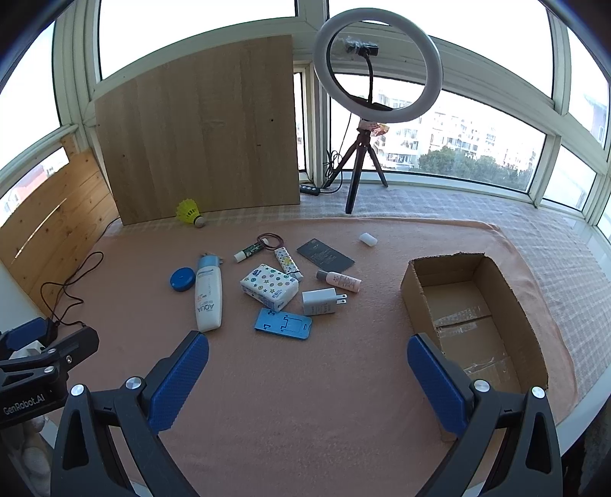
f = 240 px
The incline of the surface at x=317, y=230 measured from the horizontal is 0°.
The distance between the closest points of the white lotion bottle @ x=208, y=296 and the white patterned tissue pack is 0.035 meters.
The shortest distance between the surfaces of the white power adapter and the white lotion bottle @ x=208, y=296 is 0.122 meters.
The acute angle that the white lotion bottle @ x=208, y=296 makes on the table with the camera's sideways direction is 78°.
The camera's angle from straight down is 48°.
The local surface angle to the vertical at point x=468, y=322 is 84°.
